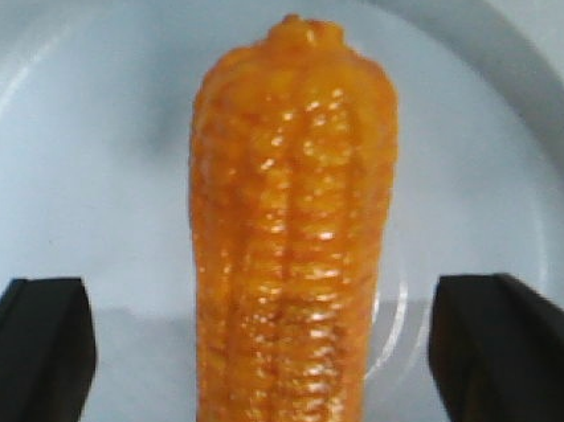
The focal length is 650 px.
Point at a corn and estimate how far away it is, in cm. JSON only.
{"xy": [295, 114], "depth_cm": 11.5}
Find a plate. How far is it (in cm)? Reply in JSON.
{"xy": [40, 156], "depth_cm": 17.8}
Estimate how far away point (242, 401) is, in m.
0.133
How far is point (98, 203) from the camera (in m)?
0.179
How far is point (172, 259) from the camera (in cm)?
17.9
